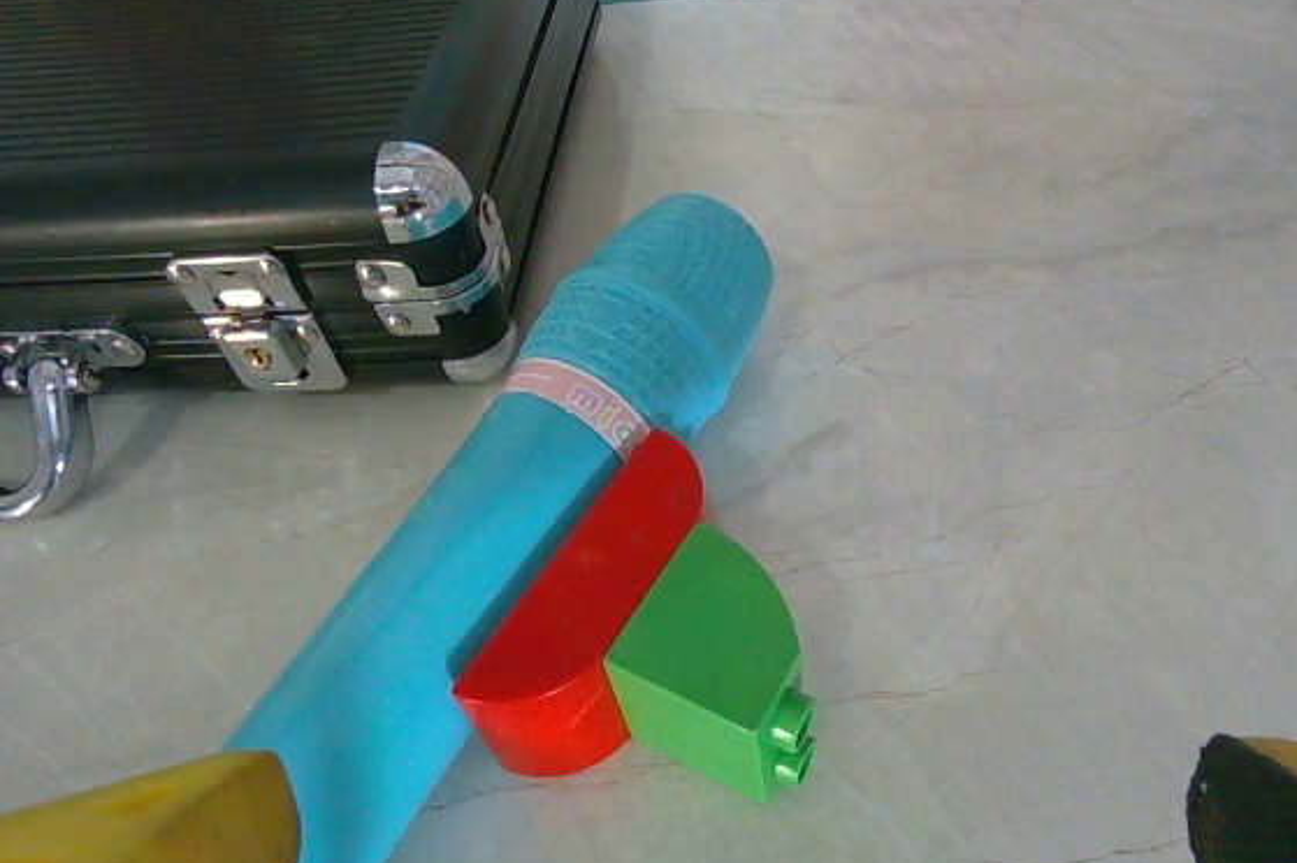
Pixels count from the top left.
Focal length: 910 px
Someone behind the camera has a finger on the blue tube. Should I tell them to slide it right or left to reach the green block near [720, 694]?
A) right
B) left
A
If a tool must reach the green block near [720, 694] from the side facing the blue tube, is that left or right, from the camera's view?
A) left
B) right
A
